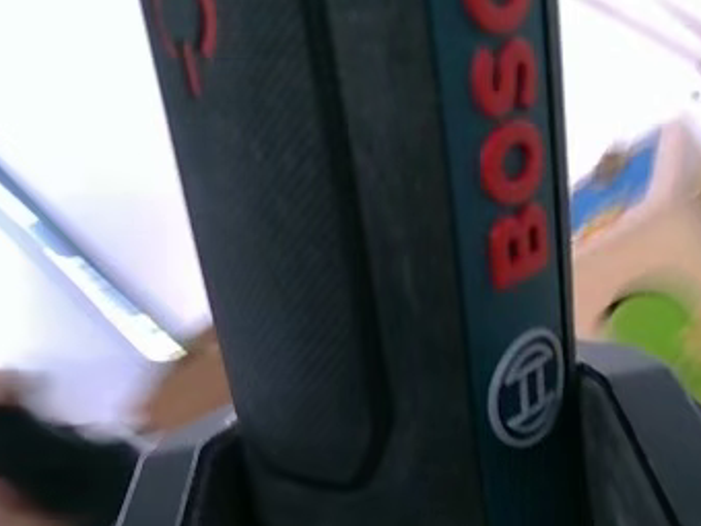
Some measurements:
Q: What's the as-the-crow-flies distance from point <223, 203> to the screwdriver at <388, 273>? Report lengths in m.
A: 0.016
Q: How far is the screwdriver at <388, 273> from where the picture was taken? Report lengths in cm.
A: 6.5
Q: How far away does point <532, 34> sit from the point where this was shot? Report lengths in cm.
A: 6.6
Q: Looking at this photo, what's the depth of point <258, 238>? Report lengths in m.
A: 0.068
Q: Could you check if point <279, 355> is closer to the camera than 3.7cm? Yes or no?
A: no
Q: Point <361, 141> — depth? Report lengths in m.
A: 0.062
